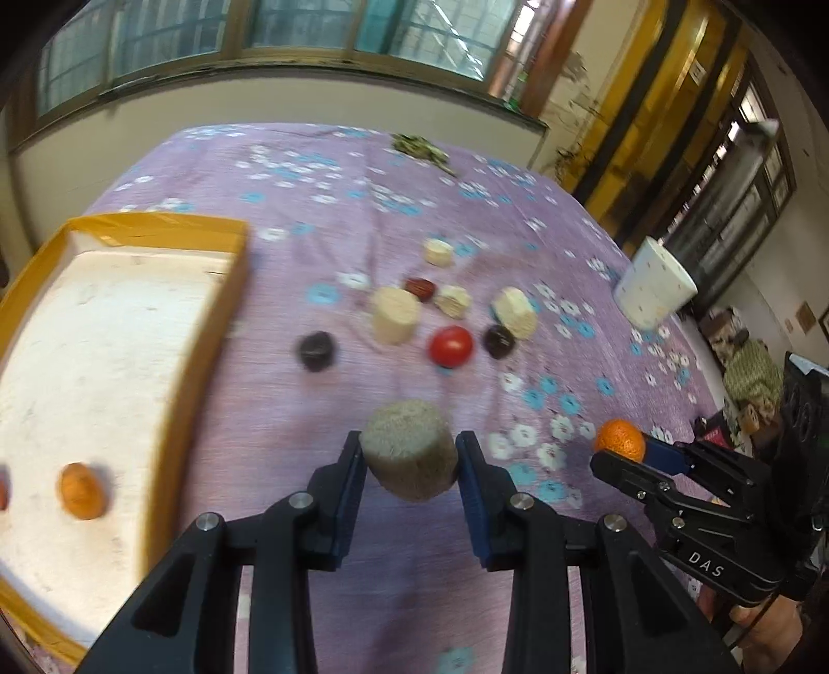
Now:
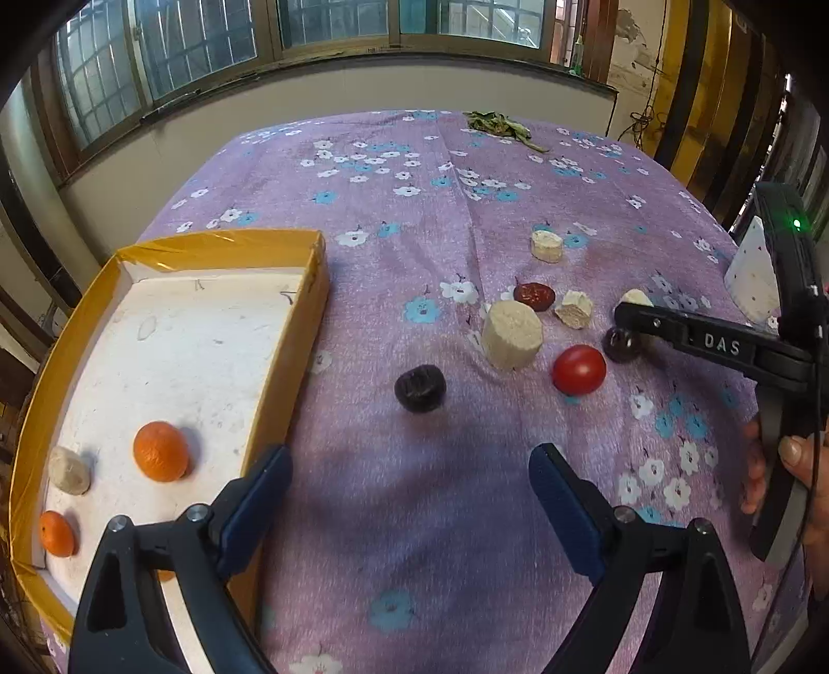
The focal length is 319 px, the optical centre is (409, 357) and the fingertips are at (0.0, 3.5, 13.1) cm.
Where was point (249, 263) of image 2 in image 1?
[184, 245]
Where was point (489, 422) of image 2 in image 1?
[372, 383]
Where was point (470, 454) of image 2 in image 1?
[354, 407]
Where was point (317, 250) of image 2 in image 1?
[244, 239]
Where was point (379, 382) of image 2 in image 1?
[283, 347]
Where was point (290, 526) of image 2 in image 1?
[202, 462]
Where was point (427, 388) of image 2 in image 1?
[321, 350]
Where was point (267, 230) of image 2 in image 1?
[203, 216]
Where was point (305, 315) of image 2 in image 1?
[226, 292]
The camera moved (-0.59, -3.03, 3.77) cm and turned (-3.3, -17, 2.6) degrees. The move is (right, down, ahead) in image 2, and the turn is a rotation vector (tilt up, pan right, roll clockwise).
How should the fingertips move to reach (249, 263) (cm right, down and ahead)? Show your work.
In image 1: (184, 245)
Lens distortion: too large to triangulate
Depth ~ 21.6 cm
Right of the camera ~ -12.2 cm
Down from the camera ~ -7.2 cm
From the fingertips = (right, down, depth) - fingertips = (-12.2, -7.2, 21.6) - (0.0, 3.5, 13.1) = (-12.2, -10.7, 8.5) cm
If I closed now, would that point be between the fingertips? no
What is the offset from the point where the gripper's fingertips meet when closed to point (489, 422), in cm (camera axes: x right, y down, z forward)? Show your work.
In image 1: (372, 383)
Lens distortion: small
Without the rotation = (372, 383) rotated by (3.3, 17, -2.6) degrees = (468, 364)
Disparity in y = 364 - 422 = -58 px
Pixels from centre = 364 - 357 = 7 px
Depth = (focal length * move down - pixels from centre * move ahead) / disparity = (319 * (-3.03) - 7 * 3.77) / (-58) = (-966.57 - 26.39) / (-58) = -992.96 / (-58) = 17.1 cm
Right of the camera ~ 4.5 cm
Down from the camera ~ 3.6 cm
From the fingertips = (right, down, depth) - fingertips = (4.5, 3.6, 17.1) - (0.0, 3.5, 13.1) = (4.5, 0.1, 4.0) cm
If I closed now, would that point be between the fingertips? no
